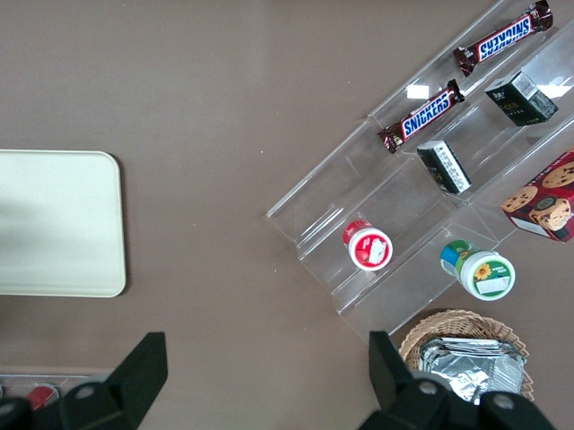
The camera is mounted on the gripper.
Question: What's the length of the vector from the surface at (230, 331) to the surface at (305, 227)? Use inches. Round it.
Answer: about 9 inches

Question: What's the length of the vector from the surface at (411, 57) to the surface at (345, 79)? Use inches. Round it.
Answer: about 4 inches

Question: What's the length of the vector from the surface at (369, 133) to the surface at (473, 318)? Use inches. Round it.
Answer: about 14 inches

Question: How far does the surface at (433, 297) lie from the point of view of this shot? Use inches. Round it.
Answer: about 22 inches

Question: What depth would a depth sensor at the camera report for the surface at (369, 133)? Use inches. Round it.
Answer: about 23 inches

Question: Give the depth of the surface at (473, 318) relative to the camera. Use inches. Round it.
Answer: about 24 inches

Question: Is the surface at (230, 331) at less than 10 inches from the camera? Write 1 for yes and 0 for no.
Answer: 0

